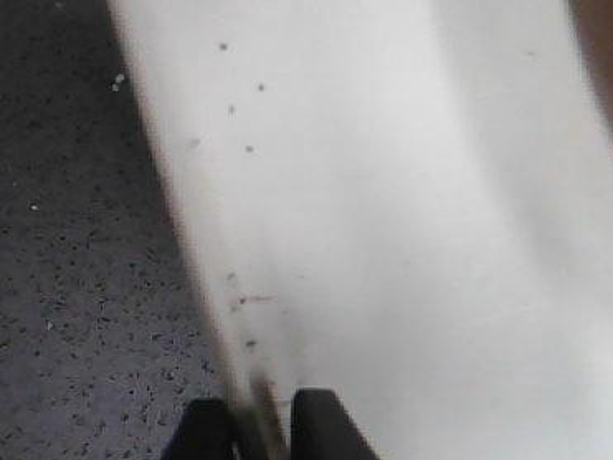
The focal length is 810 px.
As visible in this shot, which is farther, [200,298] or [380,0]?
[200,298]

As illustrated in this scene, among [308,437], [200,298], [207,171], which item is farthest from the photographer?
[200,298]

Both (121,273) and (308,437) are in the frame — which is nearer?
(308,437)

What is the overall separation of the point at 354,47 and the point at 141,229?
0.604ft

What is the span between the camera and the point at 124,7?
139 millimetres

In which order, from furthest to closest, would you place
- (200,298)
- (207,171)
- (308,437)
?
(200,298) > (207,171) > (308,437)

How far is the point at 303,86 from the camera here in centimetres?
13.7

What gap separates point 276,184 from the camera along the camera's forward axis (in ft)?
0.45

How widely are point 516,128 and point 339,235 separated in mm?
38

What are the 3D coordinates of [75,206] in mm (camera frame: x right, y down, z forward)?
(-87, -9, 303)

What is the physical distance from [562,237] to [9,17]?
0.23m

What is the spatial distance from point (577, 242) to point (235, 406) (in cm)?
7.6

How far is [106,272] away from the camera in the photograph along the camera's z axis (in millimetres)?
303

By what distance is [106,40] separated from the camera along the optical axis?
1.033 ft

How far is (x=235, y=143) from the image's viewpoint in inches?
5.29

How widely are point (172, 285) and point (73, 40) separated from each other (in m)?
0.10

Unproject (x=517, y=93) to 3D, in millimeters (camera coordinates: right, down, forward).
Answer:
(38, -24, 148)

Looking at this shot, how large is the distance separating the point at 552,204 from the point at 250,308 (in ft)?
0.19

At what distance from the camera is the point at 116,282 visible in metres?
0.30

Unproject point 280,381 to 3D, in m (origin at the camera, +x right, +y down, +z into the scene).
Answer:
(-0.004, 0.025, 0.136)

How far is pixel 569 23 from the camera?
0.15 m

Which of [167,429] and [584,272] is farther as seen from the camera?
[167,429]

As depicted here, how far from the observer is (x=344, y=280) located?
0.14m
